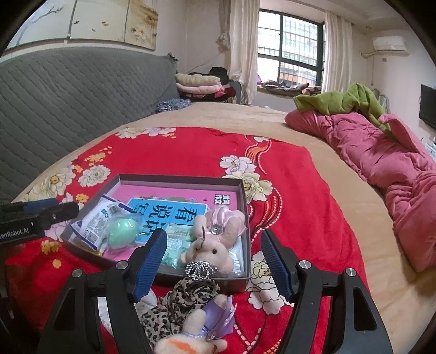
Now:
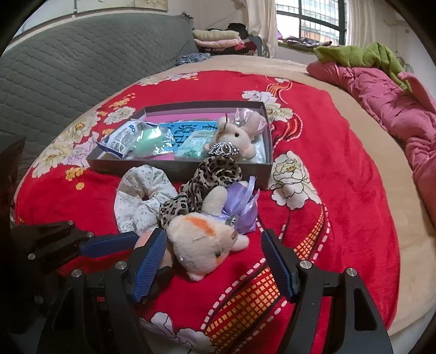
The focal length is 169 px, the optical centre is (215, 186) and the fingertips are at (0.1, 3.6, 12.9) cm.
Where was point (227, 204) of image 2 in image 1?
[207, 322]
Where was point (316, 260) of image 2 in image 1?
out of view
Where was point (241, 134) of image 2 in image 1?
[218, 250]
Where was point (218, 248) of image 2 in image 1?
out of view
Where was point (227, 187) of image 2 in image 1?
[205, 305]
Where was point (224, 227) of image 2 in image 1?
[205, 347]
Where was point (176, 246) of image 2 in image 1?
out of view
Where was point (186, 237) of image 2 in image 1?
out of view
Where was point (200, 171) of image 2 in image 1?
[178, 293]
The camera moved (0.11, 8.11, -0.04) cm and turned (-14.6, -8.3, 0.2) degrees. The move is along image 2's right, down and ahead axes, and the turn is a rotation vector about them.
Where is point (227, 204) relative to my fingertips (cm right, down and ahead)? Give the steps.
Match in image 1: (207, 322)
Lens distortion: too large to triangulate
Depth: about 15.0 cm
Right of the camera = (x - centre x) * depth / focal length = (227 - 215) * 15.0 / 169 = 1.1 cm
Down from the camera = (y - centre y) * depth / focal length = (204 - 186) * 15.0 / 169 = 1.6 cm
From the fingertips = (right, down, depth) - fingertips = (1.1, 1.6, 15.0) - (0.1, 3.6, 12.9) = (1.0, -2.0, 2.1) cm
Is that point where the fingertips would close? no
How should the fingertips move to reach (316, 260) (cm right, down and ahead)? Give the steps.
Match in image 1: out of view, so can't triangulate
Depth: about 12.3 cm
Right of the camera: about 9.2 cm
Down from the camera: about 6.7 cm
From the fingertips = (right, down, depth) - fingertips = (9.2, 6.7, 12.3) - (0.1, 3.6, 12.9) = (9.1, 3.1, -0.6) cm
Is that point where the fingertips would close? no
